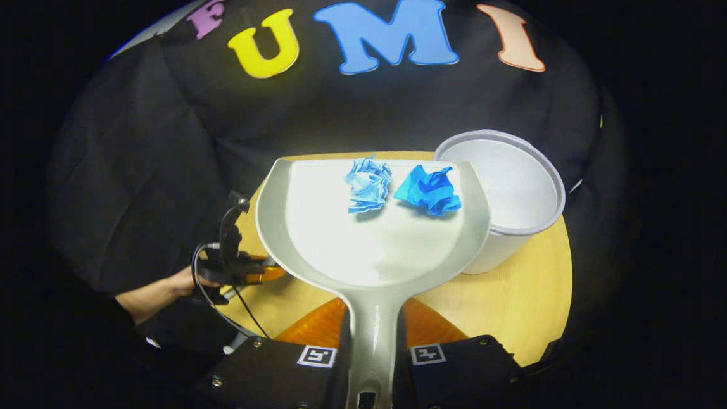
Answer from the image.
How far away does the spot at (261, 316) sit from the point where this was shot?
0.341 metres.

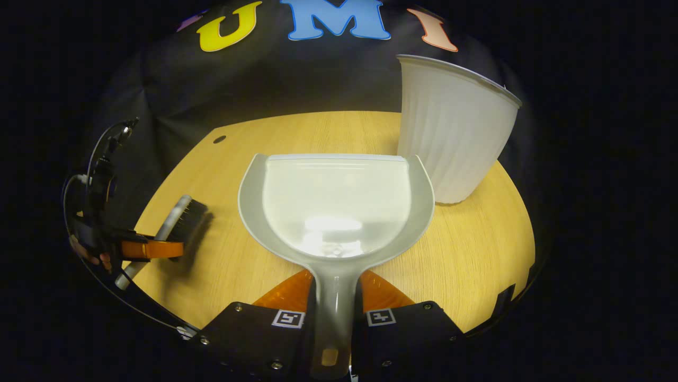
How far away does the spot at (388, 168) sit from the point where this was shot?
0.175 metres.

